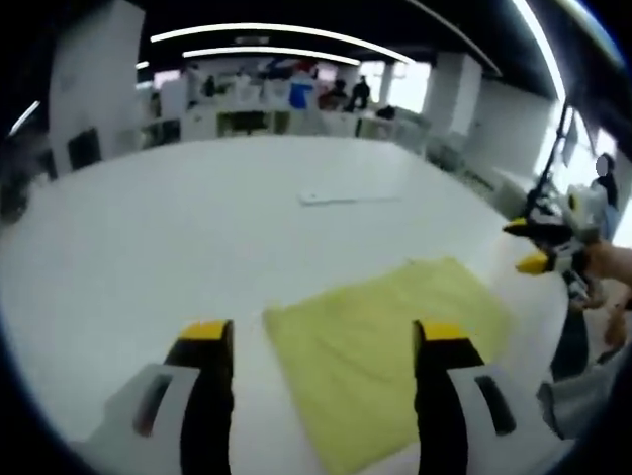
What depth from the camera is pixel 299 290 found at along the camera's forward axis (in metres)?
0.29

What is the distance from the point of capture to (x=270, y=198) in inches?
18.24

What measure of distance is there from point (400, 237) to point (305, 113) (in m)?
1.98

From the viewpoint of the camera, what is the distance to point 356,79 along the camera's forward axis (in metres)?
4.71

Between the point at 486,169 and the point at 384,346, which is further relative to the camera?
the point at 486,169

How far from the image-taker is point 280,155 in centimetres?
69.0

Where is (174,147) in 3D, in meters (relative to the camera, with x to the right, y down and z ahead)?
(-0.613, -0.381, 0.719)

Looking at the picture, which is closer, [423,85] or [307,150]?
[307,150]

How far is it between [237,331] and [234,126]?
124.20 inches

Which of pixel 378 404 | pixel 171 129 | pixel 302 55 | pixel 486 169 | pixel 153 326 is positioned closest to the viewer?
pixel 378 404

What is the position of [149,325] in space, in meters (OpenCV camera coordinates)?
(-0.215, 0.114, 0.196)

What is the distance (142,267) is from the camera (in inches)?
10.24

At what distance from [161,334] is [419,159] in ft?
3.82

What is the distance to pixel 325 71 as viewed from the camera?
400.2 centimetres

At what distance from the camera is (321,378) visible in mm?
192

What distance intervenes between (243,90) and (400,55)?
4619 mm

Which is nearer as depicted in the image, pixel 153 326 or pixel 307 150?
pixel 153 326

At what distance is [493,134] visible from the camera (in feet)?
10.03

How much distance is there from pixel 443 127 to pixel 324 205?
4249 millimetres

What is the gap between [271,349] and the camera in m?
0.21

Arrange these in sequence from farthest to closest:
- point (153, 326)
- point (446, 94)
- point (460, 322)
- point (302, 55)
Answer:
point (302, 55), point (446, 94), point (460, 322), point (153, 326)

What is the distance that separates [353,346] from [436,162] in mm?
3556

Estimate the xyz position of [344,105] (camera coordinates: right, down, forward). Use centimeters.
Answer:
(36.6, -173.4, 244.6)
